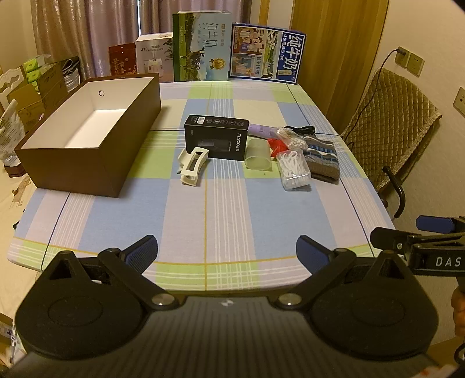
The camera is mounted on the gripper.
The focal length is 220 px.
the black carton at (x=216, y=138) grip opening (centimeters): 8.7
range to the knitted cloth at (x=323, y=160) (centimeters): 44.1
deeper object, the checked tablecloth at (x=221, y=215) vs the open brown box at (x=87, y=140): open brown box
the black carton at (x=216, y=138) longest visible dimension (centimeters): 12.4
